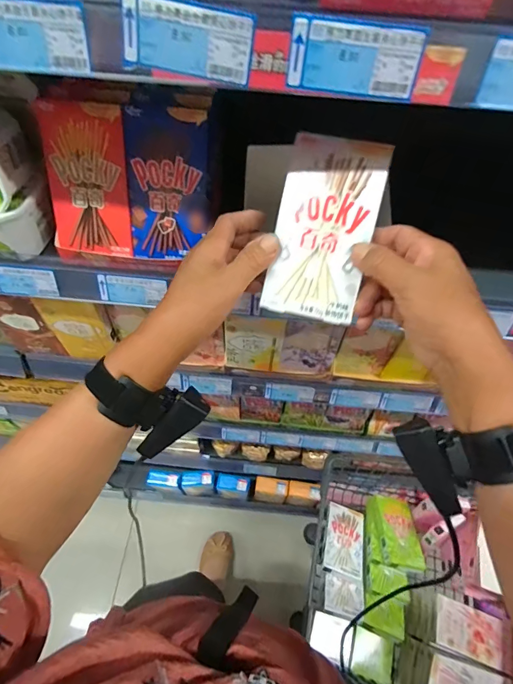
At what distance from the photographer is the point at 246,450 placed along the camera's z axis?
0.965m

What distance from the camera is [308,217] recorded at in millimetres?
332

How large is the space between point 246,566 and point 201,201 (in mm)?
1213

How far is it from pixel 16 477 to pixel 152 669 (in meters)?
0.171

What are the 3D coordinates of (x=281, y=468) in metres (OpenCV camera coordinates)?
(0.066, 0.339, 1.019)

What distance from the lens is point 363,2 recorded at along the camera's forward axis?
23.0 centimetres

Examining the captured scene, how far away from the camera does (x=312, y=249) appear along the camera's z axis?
334 millimetres

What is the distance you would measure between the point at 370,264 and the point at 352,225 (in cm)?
4.2

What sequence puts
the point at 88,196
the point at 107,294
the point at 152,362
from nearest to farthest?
1. the point at 152,362
2. the point at 88,196
3. the point at 107,294

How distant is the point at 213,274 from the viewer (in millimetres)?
321

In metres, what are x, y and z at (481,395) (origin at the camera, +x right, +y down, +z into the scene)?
(0.154, 0.037, 0.261)

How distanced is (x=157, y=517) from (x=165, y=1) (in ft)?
4.438

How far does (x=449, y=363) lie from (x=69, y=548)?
1269 mm

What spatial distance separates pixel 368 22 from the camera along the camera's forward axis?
0.236m

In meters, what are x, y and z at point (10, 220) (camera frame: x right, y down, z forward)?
(-0.257, -0.127, 0.398)

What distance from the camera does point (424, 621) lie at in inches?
29.63

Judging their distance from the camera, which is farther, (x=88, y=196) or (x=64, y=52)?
(x=88, y=196)

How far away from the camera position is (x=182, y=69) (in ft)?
0.835

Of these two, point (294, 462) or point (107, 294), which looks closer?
point (107, 294)

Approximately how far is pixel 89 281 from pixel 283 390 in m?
0.339

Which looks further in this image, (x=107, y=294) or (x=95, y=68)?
(x=107, y=294)

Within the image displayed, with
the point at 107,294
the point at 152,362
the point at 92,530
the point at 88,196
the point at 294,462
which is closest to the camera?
the point at 152,362

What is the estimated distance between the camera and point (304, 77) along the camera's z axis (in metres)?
0.252
